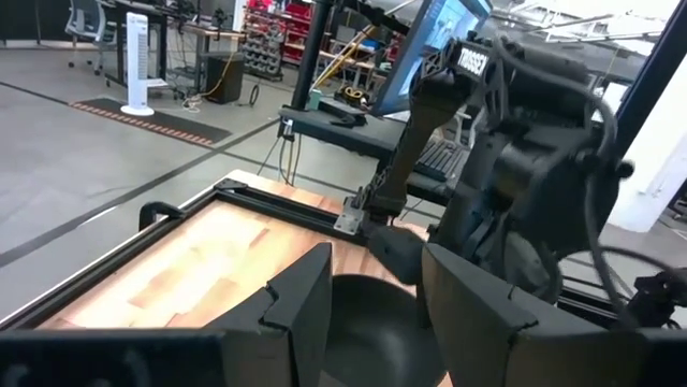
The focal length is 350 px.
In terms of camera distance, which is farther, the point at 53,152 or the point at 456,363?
the point at 53,152

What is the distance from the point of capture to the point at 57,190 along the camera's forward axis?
2.14 metres

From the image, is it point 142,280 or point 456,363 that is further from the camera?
point 142,280

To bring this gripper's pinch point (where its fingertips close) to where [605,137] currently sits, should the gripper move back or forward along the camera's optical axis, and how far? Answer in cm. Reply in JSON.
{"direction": "forward", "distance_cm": 11.3}

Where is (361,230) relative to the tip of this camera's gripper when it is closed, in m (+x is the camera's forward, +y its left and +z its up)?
(0.666, -0.022, -0.056)

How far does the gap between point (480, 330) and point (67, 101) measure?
441.4 centimetres

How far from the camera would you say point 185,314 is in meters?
0.50

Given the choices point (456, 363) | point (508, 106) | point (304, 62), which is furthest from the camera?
point (304, 62)

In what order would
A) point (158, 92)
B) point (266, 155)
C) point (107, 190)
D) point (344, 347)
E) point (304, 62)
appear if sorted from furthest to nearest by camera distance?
1. point (158, 92)
2. point (266, 155)
3. point (107, 190)
4. point (304, 62)
5. point (344, 347)

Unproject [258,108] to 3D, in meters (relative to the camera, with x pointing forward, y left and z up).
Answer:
(4.788, 1.221, 1.220)

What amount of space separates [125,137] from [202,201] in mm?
2860

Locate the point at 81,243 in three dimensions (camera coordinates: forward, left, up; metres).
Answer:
(1.807, 1.396, -0.246)

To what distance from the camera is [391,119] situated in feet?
4.16

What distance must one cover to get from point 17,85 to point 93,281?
4.29 metres

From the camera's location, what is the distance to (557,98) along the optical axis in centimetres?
27.3

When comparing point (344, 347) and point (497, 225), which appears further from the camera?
point (344, 347)

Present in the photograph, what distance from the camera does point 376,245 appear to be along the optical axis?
1.005 ft

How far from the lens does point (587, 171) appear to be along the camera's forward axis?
0.22 meters

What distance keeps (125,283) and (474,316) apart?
58.3 centimetres

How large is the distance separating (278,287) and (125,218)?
7.859 feet

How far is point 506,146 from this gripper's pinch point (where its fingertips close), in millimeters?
205

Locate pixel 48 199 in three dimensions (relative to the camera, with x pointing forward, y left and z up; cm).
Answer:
(204.6, 177.3, -1.7)

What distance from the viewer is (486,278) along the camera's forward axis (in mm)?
78

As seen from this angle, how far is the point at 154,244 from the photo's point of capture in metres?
0.61

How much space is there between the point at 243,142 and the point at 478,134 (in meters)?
3.50

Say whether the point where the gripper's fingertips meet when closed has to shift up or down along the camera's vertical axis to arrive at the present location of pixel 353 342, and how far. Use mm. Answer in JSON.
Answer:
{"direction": "down", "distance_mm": 155}

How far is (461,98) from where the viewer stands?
1.674ft
